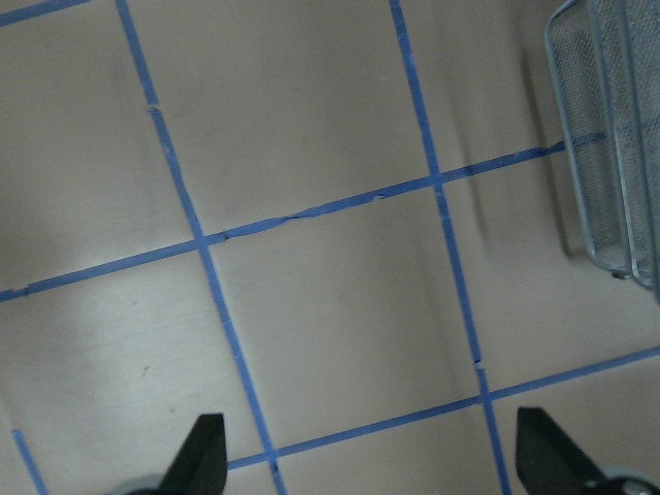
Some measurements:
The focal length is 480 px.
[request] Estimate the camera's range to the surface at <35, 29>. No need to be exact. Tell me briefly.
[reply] Somewhere near 42 centimeters.
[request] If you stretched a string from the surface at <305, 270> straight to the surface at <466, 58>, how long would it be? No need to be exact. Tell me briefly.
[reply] Best guess: 25 centimeters.
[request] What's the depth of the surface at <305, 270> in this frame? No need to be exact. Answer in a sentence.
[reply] That's 47 centimeters.
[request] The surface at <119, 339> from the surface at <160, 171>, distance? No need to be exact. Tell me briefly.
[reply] About 17 centimeters, straight-line.
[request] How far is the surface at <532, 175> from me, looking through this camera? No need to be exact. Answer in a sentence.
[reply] The depth is 47 centimeters.
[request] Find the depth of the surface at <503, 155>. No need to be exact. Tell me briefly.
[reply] Maybe 46 centimeters.
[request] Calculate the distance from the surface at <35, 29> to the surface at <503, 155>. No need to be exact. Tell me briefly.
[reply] ~44 centimeters
